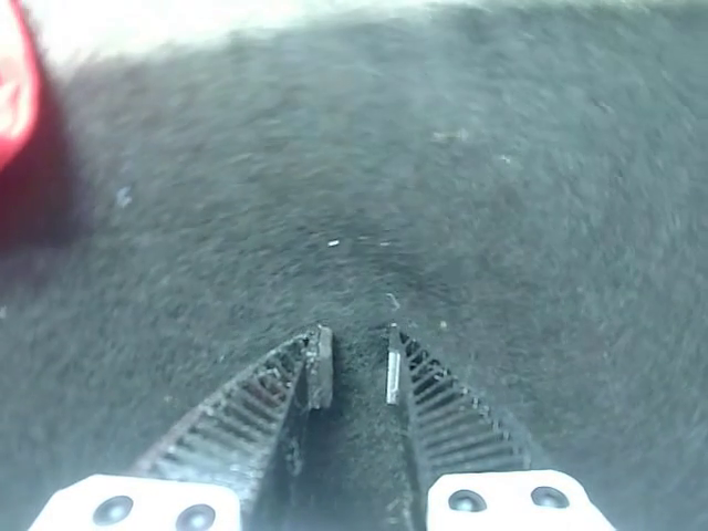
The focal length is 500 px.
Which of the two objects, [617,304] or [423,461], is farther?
[617,304]

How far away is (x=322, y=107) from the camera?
135mm

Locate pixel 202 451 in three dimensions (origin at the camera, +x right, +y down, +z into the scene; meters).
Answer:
(-0.027, 0.035, 0.093)

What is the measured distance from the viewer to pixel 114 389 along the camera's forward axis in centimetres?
13.2

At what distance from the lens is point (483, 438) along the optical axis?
0.10 metres

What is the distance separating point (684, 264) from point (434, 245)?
0.208 ft

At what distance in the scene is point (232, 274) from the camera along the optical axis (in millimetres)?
137

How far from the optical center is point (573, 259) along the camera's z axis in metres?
0.13

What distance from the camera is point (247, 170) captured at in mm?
137

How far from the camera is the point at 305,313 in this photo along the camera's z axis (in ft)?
0.45

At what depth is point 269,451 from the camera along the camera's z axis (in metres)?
0.09

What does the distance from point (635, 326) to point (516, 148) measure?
56 mm

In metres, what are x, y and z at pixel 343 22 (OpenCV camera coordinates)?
(-0.002, -0.061, 0.130)

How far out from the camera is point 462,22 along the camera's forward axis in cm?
13.0

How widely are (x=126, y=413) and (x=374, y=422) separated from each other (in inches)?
2.58

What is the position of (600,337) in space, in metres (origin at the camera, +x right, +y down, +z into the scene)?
(0.066, 0.021, 0.132)

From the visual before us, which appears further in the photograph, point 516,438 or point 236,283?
point 236,283

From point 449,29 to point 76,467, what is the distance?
14.8 centimetres

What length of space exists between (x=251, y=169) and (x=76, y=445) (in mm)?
85

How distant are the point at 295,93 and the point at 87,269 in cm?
7.2
